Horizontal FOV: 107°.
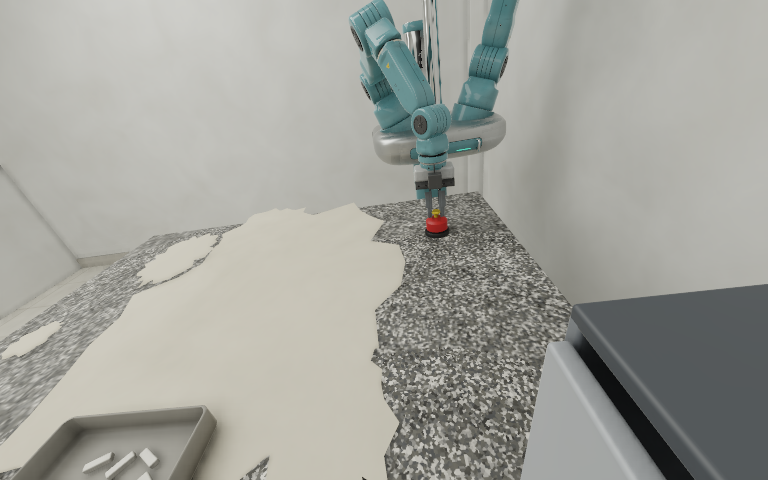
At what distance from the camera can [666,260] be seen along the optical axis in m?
0.720

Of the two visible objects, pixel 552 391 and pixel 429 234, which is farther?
pixel 429 234

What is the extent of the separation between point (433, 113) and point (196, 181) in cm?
230.9

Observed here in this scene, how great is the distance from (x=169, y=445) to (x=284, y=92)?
2.068 metres

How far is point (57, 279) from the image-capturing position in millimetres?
2466

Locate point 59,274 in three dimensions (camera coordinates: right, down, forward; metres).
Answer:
(-2.839, 0.302, 2.485)

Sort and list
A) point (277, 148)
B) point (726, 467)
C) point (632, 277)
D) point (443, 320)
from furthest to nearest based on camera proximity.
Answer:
1. point (277, 148)
2. point (632, 277)
3. point (443, 320)
4. point (726, 467)

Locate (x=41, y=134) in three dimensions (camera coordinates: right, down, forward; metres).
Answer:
(-2.516, -0.775, 2.087)

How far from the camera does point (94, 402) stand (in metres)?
0.455

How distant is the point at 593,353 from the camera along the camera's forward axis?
108 mm

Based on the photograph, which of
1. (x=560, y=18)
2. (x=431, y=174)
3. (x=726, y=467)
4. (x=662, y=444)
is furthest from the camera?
(x=560, y=18)

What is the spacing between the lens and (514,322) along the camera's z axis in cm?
47.3

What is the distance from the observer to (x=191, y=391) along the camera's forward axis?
44.6 centimetres

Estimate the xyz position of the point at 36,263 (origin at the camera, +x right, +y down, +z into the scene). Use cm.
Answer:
(-286.4, 19.4, 234.0)

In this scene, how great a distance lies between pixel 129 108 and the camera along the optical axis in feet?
6.558

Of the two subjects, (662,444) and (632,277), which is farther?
(632,277)

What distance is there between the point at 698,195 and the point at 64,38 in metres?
3.183

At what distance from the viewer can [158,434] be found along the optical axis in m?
0.390

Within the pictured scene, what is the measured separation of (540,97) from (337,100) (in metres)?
1.298

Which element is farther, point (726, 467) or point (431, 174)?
point (431, 174)

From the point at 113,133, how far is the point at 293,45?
1503 millimetres

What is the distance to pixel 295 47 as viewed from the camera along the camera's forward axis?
1820mm

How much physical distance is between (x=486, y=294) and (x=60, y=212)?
3.482 m
